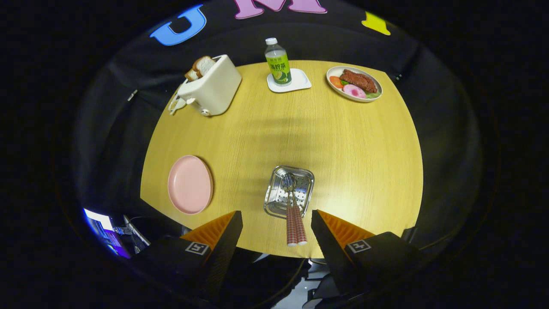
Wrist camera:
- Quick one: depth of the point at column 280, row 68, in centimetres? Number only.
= 32.1
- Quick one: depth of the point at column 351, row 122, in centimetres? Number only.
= 32.7
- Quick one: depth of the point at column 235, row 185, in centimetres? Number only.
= 35.6
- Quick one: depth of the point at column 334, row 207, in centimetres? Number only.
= 28.6
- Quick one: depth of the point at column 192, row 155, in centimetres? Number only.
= 41.8
